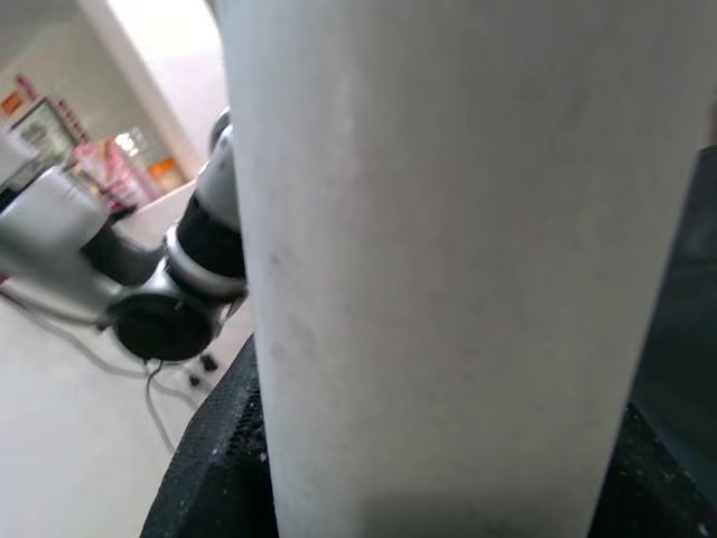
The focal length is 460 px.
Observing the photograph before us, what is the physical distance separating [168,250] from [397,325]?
26.6cm

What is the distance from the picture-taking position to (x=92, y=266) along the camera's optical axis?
1.038ft

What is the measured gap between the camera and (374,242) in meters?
0.046

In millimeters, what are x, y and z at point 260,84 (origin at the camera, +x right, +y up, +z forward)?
(-10, 18, 47)

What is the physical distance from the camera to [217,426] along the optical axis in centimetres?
6.4

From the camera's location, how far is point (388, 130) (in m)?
0.042

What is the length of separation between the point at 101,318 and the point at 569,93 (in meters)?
0.357

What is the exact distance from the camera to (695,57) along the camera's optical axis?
0.040m

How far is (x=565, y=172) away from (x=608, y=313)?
17 mm

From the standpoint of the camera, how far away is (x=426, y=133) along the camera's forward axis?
41mm

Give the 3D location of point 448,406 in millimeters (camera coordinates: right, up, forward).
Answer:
(10, -16, 51)

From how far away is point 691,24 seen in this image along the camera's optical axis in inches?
1.55

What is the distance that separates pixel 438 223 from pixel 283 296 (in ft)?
0.068

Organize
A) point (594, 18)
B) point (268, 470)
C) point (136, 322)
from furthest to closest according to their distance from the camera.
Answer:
point (136, 322) → point (268, 470) → point (594, 18)

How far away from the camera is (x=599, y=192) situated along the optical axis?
0.140 ft

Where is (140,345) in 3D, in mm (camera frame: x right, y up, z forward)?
(-148, -55, 303)

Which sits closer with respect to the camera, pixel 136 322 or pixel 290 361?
pixel 290 361

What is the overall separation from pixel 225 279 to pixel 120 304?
8.0 centimetres

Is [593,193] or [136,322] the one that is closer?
[593,193]

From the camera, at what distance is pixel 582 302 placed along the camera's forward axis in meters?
0.047

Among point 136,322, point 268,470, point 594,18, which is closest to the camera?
point 594,18

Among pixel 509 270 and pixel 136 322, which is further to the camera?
pixel 136 322
